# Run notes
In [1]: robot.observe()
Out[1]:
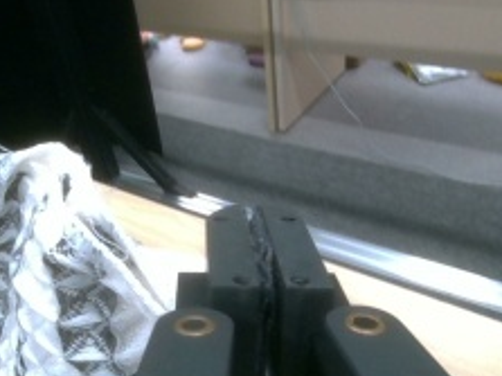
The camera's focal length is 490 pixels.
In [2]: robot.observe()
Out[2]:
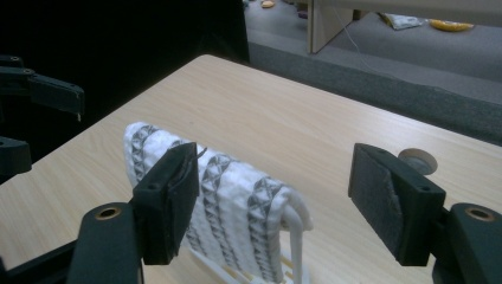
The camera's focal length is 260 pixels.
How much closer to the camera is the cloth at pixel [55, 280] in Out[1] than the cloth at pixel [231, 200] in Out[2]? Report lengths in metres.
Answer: 0.02 meters
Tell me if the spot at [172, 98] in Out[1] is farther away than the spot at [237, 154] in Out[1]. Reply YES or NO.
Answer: YES
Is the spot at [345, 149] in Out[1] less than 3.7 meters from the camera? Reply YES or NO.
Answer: YES
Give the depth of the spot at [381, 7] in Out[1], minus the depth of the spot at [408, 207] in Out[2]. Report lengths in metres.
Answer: 1.35 meters
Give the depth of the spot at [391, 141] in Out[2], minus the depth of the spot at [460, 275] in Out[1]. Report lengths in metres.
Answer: -0.87 meters
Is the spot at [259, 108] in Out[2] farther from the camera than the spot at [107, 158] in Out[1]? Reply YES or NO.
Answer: NO
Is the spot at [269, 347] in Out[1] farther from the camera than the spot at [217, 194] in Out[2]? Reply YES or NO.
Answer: NO
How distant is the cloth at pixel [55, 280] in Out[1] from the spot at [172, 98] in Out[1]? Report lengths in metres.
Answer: approx. 2.03 meters
